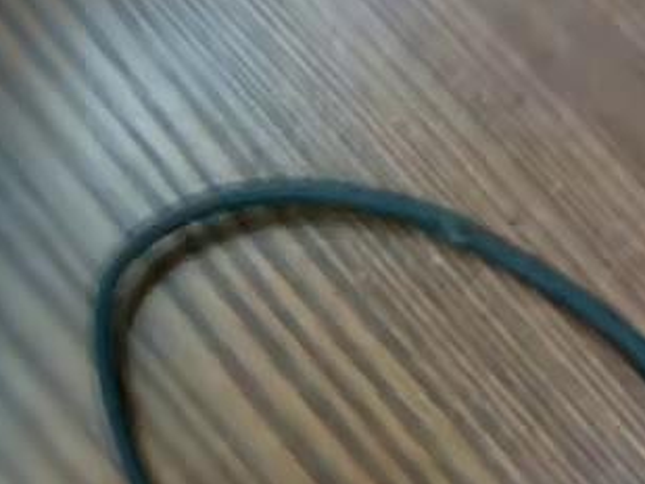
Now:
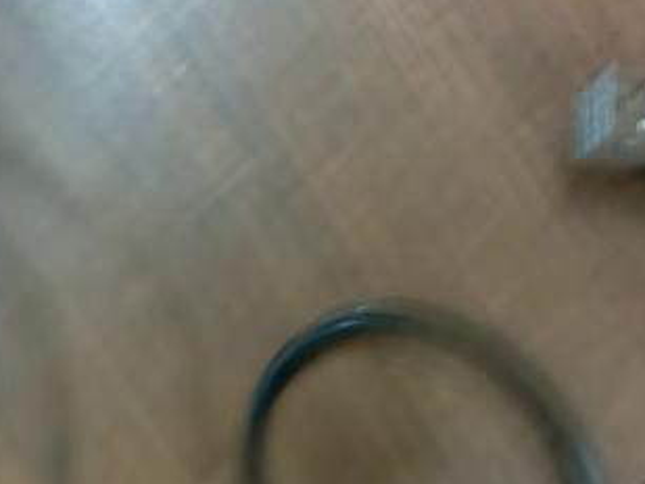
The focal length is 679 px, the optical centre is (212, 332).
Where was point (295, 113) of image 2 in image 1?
out of view
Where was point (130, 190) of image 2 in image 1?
out of view
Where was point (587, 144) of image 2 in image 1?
out of view
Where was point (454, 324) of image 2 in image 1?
out of view
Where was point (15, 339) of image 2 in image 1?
out of view
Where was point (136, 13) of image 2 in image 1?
out of view
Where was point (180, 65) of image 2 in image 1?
out of view
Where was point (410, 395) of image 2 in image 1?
out of view
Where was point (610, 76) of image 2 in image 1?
out of view
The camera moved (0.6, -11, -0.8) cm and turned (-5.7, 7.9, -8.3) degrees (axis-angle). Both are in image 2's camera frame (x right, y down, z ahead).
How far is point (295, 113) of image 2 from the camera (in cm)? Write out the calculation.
Same point in image 1: out of view, so can't triangulate
Estimated depth ≈ 11.7 cm
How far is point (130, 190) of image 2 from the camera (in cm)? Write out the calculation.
Same point in image 1: out of view, so can't triangulate
Estimated depth ≈ 11.8 cm
